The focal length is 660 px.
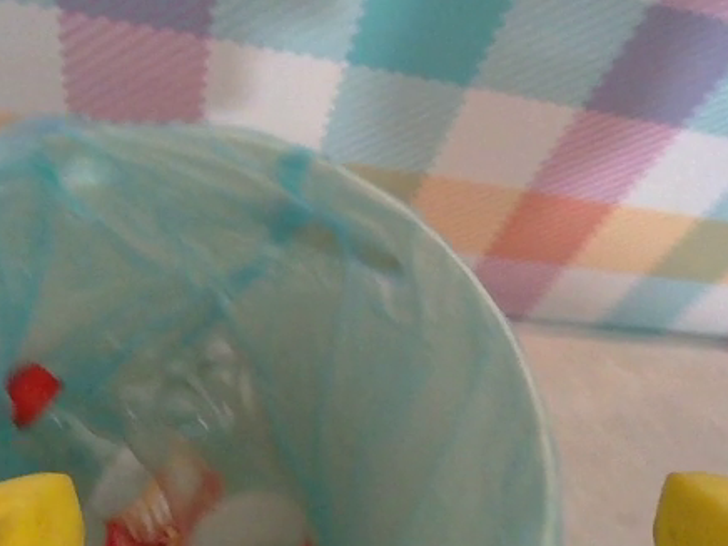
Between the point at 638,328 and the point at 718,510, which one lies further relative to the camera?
the point at 638,328

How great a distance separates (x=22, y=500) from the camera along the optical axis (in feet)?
0.263

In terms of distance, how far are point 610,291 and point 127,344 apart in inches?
19.25

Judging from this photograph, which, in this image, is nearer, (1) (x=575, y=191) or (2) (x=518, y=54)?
(2) (x=518, y=54)

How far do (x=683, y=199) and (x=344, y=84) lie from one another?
0.320 metres

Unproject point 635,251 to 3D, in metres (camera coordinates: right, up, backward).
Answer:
(0.255, 0.020, -0.615)

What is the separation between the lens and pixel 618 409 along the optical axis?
2.105 ft

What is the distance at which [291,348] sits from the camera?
1.219 feet

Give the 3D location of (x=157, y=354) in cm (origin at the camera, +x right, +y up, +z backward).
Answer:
(-12.0, -4.7, -38.1)

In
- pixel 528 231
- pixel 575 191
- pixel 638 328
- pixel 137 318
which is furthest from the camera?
pixel 638 328

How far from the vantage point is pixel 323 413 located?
1.212 ft

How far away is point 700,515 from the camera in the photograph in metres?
0.082

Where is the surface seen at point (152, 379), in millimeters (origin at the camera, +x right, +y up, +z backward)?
(-126, -63, -390)

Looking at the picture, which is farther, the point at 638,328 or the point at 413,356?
the point at 638,328

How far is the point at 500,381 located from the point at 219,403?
20.7 centimetres

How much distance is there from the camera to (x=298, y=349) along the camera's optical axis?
1.206ft

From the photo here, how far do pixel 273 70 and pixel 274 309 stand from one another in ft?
0.539

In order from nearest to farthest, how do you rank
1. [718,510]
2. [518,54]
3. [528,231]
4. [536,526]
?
1. [718,510]
2. [536,526]
3. [518,54]
4. [528,231]

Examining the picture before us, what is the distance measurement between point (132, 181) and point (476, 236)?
1.163 feet

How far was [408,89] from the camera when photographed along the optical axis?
446 mm

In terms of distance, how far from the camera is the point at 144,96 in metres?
0.434

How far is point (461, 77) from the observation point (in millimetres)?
441

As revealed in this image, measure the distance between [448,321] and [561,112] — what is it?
0.253 metres
